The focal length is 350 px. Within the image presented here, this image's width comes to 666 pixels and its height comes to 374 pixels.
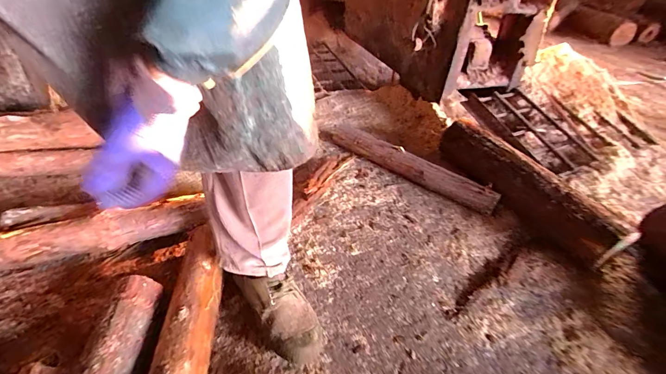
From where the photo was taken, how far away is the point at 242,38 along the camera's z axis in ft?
0.953

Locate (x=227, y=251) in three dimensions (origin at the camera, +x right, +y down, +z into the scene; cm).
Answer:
(-17.9, 11.0, 58.9)

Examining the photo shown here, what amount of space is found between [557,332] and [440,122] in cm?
71.9

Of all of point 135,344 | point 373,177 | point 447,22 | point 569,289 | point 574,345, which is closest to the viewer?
point 135,344

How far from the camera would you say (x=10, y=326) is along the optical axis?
1.867 ft

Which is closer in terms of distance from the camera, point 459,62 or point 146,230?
point 146,230

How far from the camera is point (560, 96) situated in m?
1.335

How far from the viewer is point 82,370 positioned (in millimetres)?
448

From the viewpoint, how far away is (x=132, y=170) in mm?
329

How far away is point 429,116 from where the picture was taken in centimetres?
123.0

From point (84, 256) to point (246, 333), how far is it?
1.211 feet

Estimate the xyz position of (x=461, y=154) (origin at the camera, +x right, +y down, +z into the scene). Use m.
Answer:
(0.390, -0.099, 1.049)

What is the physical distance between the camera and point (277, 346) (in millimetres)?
549

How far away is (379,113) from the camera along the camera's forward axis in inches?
52.47

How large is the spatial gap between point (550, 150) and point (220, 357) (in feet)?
3.668

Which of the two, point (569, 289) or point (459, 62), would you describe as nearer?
point (569, 289)

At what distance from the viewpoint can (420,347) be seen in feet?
2.006

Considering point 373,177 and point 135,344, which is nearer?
point 135,344

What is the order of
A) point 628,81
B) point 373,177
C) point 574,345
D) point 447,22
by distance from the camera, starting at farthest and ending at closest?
point 628,81 → point 447,22 → point 373,177 → point 574,345

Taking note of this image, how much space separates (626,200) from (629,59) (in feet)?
4.442

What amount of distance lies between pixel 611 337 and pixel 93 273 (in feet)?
3.218

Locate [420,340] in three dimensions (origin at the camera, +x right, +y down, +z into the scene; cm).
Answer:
(15.7, 27.5, 62.1)

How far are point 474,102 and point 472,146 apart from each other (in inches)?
15.57
